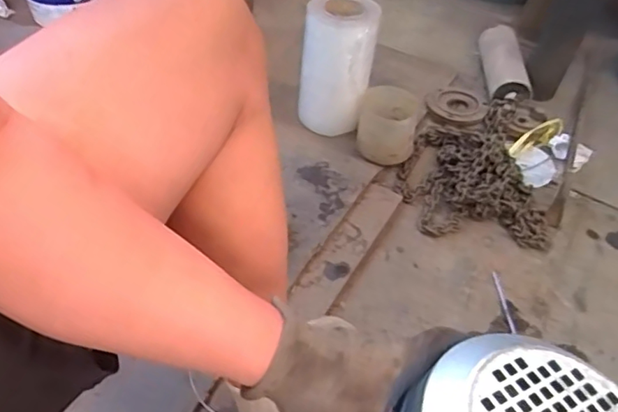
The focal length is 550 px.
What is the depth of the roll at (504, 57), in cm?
122.7
